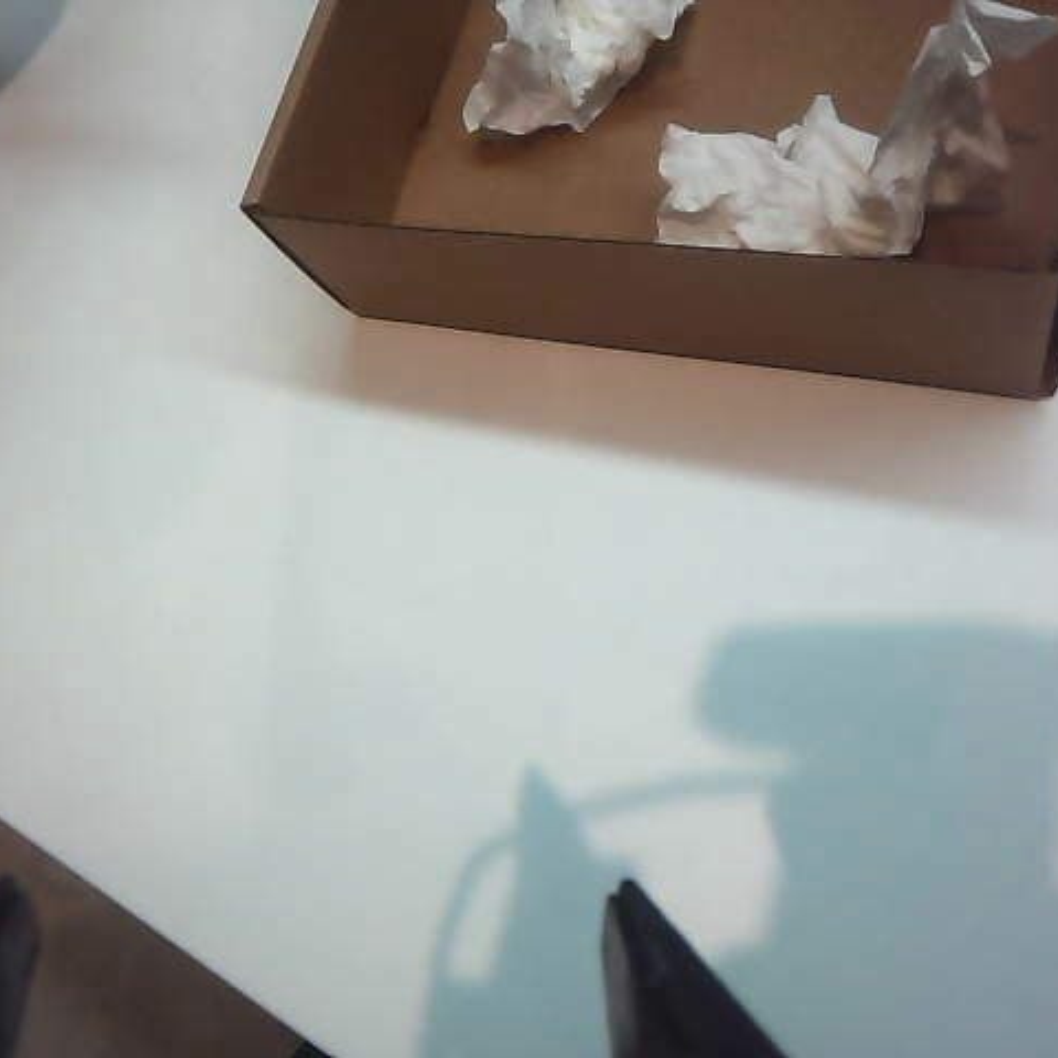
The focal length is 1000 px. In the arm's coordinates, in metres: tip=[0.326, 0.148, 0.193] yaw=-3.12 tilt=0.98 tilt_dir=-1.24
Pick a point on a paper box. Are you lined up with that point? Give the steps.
Paper box: at (646, 287)
Going straight down, the gripper lands at: (681, 917)
Gap right in the image ≈ 0.012 m, after correcting for the viewing angle (in raw pixels, the point is left of the landing spot)
Gap up in the image ≈ 0.142 m
Image right, in the arm's axes = (cos(yaw), sin(yaw)) = (cos(-3.12), sin(-3.12)) = (-1.000, -0.022)
Image up, in the arm's axes = (-sin(yaw), cos(yaw)) = (0.022, -1.000)
Move = gap right × image right + gap up × image up = 0.012 × (-1.000, -0.022) + 0.142 × (0.022, -1.000) = (-0.009, -0.142) m
New position = tip + move = (0.326, 0.148) + (-0.009, -0.142) = (0.317, 0.006) m
Length of the move = √((-0.009)² + (-0.142)²) = 0.142 m
Lined up (within 0.02 m)? 0.142 ≥ 0.02, so no
